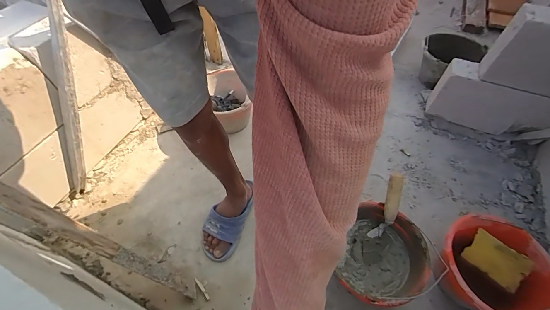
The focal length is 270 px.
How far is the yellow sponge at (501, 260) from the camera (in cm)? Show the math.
Edges: (475, 235), (528, 275)
Physical span ≈ 16.5 cm
Span in pixels = √((528 - 475)² + (275 - 235)²) = 66 px
Depth = focal length × physical span / span in pixels = 270 × 16.5 / 66 = 67.5 cm
